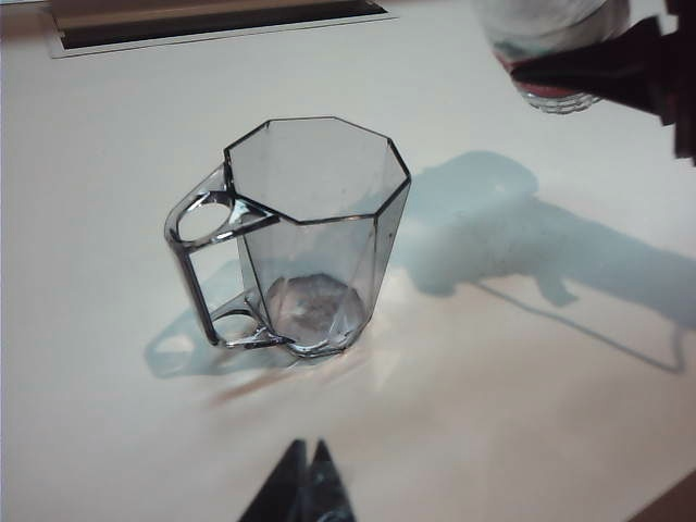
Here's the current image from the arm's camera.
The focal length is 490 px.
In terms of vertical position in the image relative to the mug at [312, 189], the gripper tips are further down.
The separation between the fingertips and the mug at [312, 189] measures 0.179 m.
